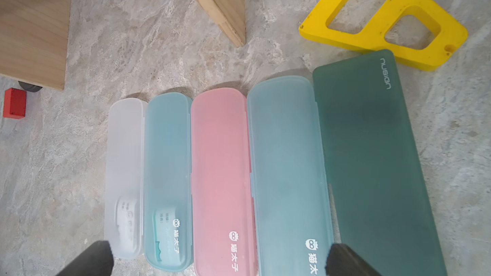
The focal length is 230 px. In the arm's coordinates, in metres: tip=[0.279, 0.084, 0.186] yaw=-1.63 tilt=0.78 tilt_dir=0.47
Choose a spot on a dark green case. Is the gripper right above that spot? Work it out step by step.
Dark green case: at (385, 218)
Spot straight below the gripper: (289, 201)
Error right in the image ≈ 0.082 m
Error up in the image ≈ -0.006 m
Image right, in the arm's axes = (cos(yaw), sin(yaw)) = (cos(-1.63), sin(-1.63)) = (-0.059, -0.998)
Image up, in the arm's axes = (-sin(yaw), cos(yaw)) = (0.998, -0.059)
Move = error right × image right + error up × image up = 0.082 × (-0.059, -0.998) + (-0.006) × (0.998, -0.059) = (-0.011, -0.081) m
New position = tip + move = (0.279, 0.084) + (-0.011, -0.081) = (0.268, 0.003) m
Length of the move = √((-0.011)² + (-0.081)²) = 0.082 m
Lined up (within 0.02 m)? 0.082 ≥ 0.02, so no
